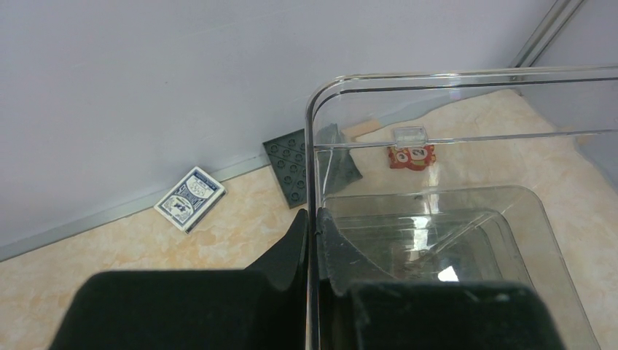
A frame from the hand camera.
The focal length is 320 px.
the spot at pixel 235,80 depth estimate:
409 millimetres
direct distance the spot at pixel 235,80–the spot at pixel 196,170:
171 millimetres
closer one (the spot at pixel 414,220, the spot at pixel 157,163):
The spot at pixel 414,220
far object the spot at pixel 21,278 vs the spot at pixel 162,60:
The spot at pixel 21,278
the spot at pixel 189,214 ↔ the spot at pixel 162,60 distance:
223 millimetres
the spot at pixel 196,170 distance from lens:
501 millimetres
